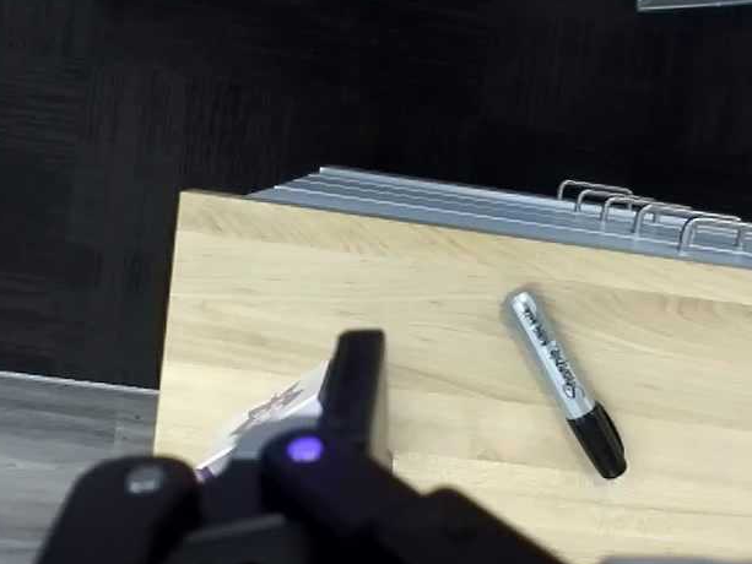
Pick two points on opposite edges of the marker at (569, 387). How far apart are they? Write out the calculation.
True size ~ 13.8 cm
Endpoints: (512, 294), (621, 473)
Size in the image = sqrt((621 - 512)**2 + (473 - 294)**2) = 210 px
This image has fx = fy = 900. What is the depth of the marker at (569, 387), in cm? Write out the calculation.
Depth = focal length * true size / size in the image = 900 * 13.8 / 210 = 59.1 cm
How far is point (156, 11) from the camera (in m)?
1.388
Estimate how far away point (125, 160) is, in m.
1.425
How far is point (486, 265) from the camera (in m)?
0.582
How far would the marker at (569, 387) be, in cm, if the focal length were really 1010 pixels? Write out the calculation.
Depth = focal length * true size / size in the image = 1010 * 13.8 / 210 = 66.4 cm
